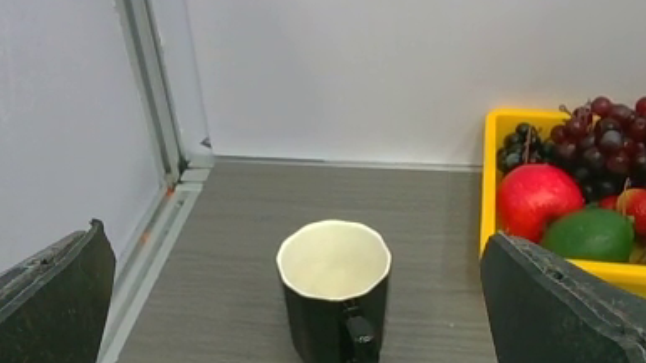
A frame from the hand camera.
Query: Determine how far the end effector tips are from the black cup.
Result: 0.372 m
